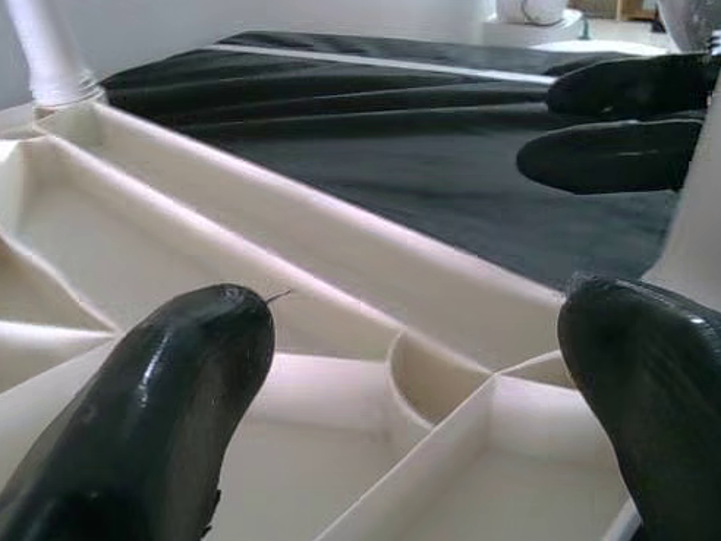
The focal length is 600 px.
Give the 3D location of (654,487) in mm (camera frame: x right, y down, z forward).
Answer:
(37, 27, 74)

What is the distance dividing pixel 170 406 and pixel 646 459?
59 millimetres

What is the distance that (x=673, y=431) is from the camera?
0.07 meters

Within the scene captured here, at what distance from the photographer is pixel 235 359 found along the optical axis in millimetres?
82

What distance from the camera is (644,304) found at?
0.257 ft

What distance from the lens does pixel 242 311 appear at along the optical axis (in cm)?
8.6

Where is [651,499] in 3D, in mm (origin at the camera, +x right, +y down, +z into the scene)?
(37, 29, 75)

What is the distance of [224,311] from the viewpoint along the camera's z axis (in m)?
0.08

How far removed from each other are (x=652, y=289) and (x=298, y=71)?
0.89 m

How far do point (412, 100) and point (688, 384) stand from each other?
860mm

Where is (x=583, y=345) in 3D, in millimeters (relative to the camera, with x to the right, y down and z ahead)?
(35, 12, 92)

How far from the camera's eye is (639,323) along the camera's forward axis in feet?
0.25

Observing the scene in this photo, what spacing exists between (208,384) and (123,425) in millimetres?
13

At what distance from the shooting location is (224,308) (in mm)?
84

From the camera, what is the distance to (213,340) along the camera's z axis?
0.08 metres

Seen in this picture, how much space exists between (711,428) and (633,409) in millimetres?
15

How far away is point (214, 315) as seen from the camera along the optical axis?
0.08 m
